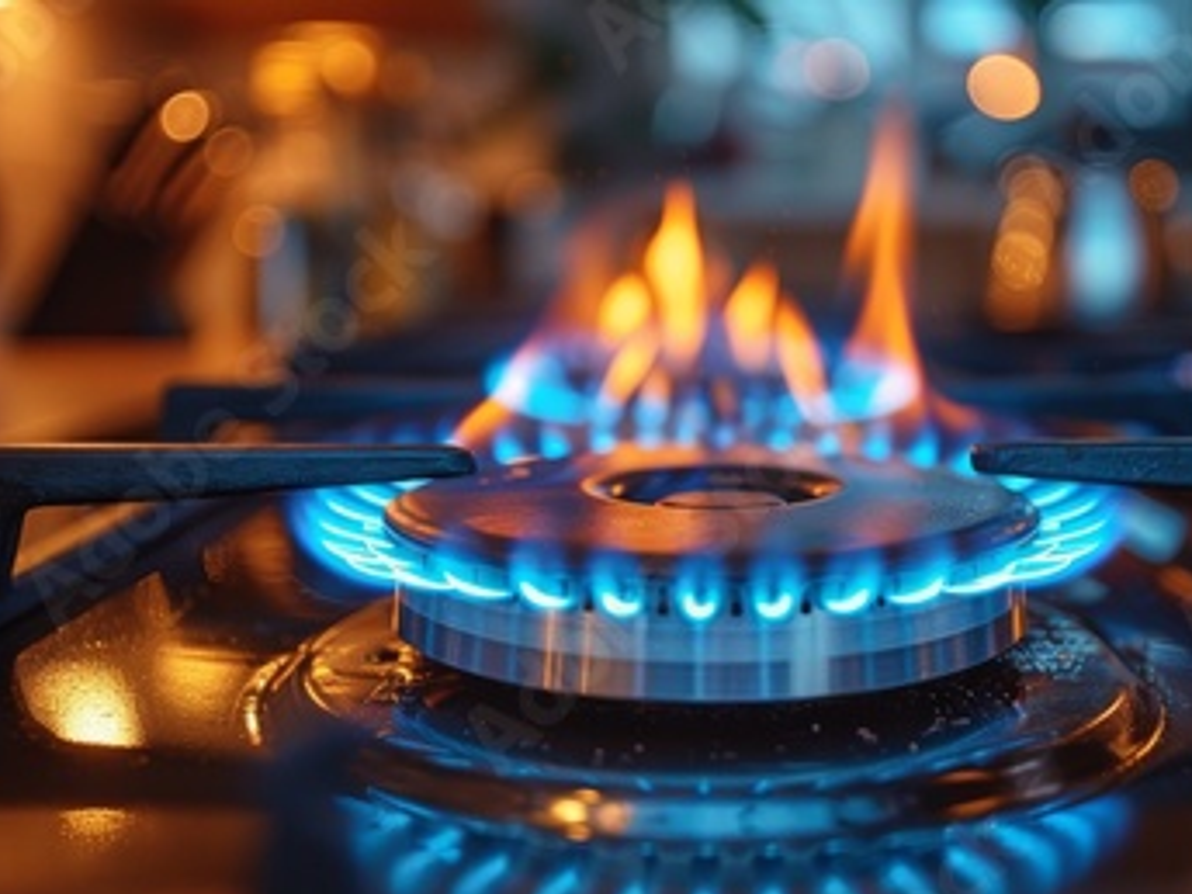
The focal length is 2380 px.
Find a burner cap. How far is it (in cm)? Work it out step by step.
Location: (708, 576)
Endpoints: (403, 590), (1020, 549)
Size in the image = sqrt((1020 - 403)^2 + (590 - 549)^2) = 618 px
Physical size ≈ 8.6 cm
Distance from the camera = focal length * physical size / size in the image = 2380 * 8.6 / 618 = 33.1 cm
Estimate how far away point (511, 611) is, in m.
0.33
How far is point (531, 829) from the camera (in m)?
0.29
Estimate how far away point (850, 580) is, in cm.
32.5
